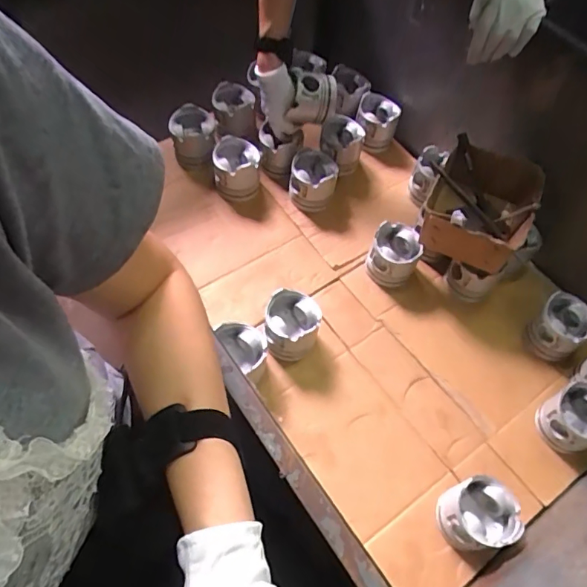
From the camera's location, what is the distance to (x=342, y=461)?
0.760 meters

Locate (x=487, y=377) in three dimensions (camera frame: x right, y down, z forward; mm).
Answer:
(341, 148, 840)

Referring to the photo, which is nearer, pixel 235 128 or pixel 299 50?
pixel 235 128

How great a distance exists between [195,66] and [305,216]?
0.402 m

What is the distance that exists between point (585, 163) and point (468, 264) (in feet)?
0.877

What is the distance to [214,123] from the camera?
1.020 metres

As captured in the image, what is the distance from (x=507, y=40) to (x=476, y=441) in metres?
0.644

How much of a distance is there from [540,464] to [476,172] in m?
0.526

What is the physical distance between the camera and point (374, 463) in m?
0.762

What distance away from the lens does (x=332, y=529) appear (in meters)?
0.372

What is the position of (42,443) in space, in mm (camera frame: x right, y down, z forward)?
(-114, 68, 221)

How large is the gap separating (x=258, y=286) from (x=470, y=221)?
0.395m

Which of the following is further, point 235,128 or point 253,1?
point 235,128

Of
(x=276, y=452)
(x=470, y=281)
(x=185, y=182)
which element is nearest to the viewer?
(x=276, y=452)

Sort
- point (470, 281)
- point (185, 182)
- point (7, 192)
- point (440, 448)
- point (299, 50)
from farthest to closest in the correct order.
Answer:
point (299, 50)
point (185, 182)
point (470, 281)
point (440, 448)
point (7, 192)

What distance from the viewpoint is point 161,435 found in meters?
0.322

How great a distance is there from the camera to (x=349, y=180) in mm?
1110

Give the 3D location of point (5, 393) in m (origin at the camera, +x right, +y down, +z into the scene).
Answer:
(-0.129, 0.045, 0.219)

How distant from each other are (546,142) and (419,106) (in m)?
0.293

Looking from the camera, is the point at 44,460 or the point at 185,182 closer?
the point at 44,460

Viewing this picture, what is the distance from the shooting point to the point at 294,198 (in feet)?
3.325

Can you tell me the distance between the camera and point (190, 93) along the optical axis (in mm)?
1105

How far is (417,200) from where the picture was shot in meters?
1.051
